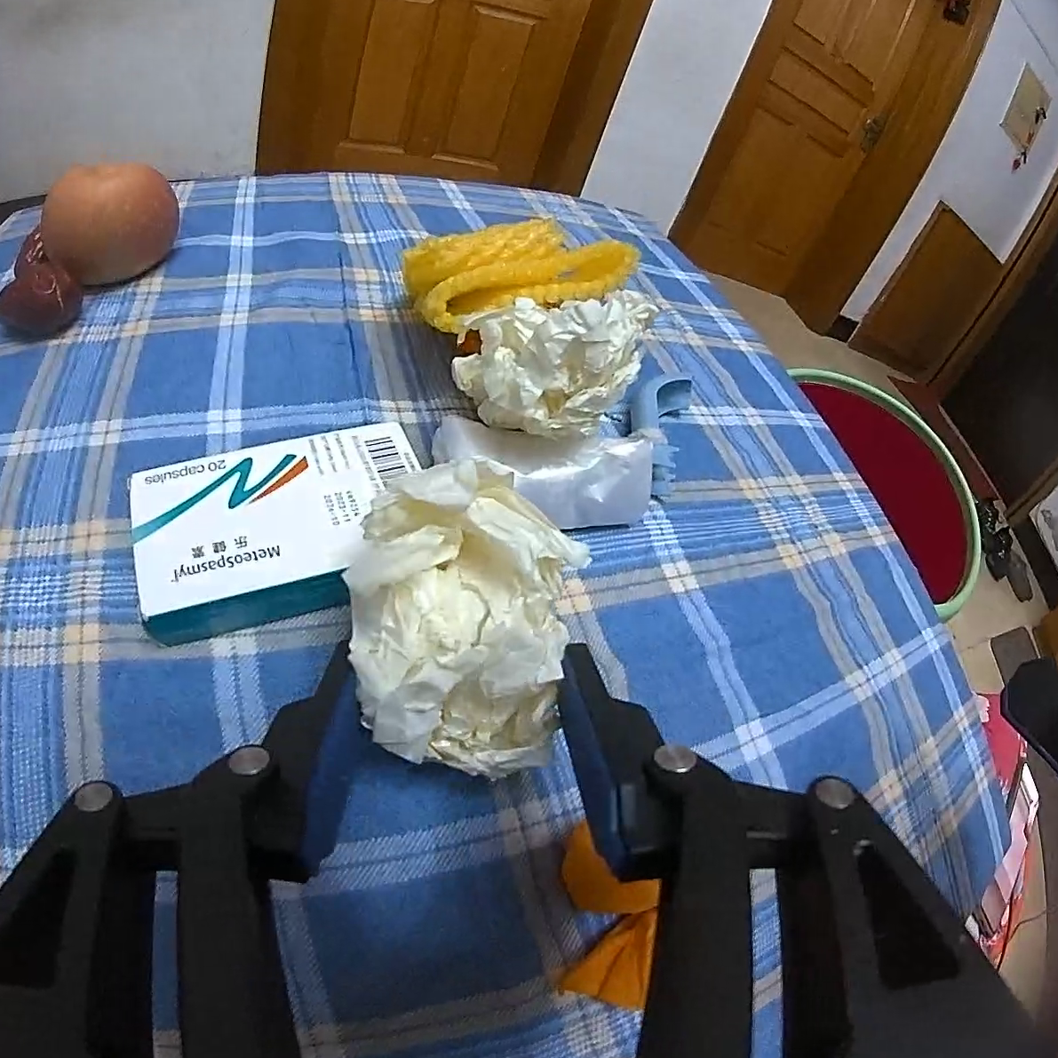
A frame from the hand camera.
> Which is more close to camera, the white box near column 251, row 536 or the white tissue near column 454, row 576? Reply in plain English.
Looking at the white box near column 251, row 536 and the white tissue near column 454, row 576, the camera sits closer to the white tissue.
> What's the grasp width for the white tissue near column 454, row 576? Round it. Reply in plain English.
The breadth of the white tissue near column 454, row 576 is about 2 inches.
